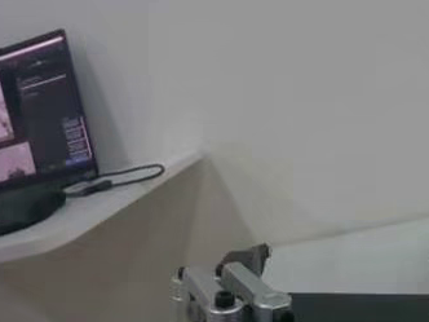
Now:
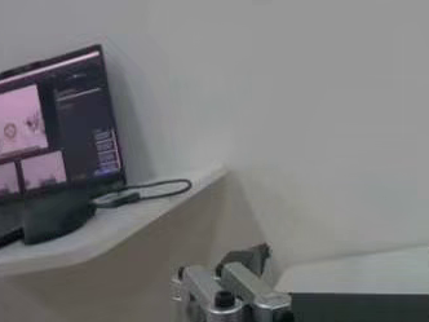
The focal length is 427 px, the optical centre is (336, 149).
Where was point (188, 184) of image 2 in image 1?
[160, 169]
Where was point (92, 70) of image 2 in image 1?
[56, 56]
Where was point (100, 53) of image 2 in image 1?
[63, 38]
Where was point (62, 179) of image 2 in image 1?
[31, 170]
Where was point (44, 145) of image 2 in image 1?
[10, 136]
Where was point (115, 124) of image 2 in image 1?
[84, 112]
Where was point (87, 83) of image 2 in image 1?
[51, 70]
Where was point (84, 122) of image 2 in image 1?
[51, 111]
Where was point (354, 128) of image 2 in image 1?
[330, 107]
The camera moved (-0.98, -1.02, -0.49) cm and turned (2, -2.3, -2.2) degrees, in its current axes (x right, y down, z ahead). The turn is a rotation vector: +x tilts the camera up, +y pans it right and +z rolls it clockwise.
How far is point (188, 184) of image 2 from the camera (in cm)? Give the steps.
Match in image 1: (160, 169)
Lens distortion: small
With the camera's turn undone = (160, 169) rotated by (-2, 2.3, 2.2) degrees = (179, 177)
Shift in x = 179 - 188 = -9 px, too small to triangulate
Depth by eye ≈ 61.3 cm
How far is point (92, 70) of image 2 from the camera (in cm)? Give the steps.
Match in image 1: (56, 56)
Lens distortion: small
With the camera's turn undone = (56, 56) rotated by (-2, 2.3, 2.2) degrees = (85, 64)
Shift in x = 85 - 92 = -7 px, too small to triangulate
Depth by eye ≈ 74.3 cm
